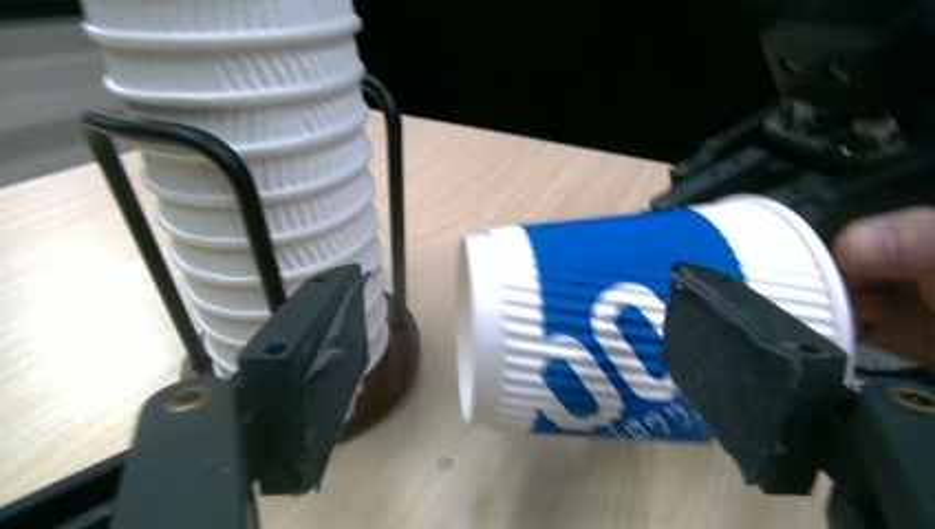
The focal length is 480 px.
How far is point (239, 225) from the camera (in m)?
0.150
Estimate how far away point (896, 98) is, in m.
0.149
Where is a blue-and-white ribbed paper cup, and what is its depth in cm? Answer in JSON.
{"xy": [563, 281], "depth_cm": 11.9}
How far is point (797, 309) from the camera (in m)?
0.118
